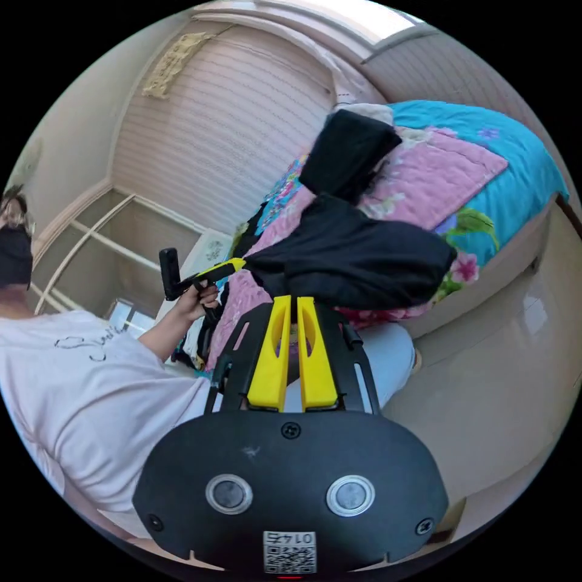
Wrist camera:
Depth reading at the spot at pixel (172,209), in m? 2.04 meters
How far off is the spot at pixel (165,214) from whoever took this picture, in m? 1.97 meters
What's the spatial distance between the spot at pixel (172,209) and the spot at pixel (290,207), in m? 2.30 meters
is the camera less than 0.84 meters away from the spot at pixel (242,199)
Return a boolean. False
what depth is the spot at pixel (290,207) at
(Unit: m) 0.93 meters
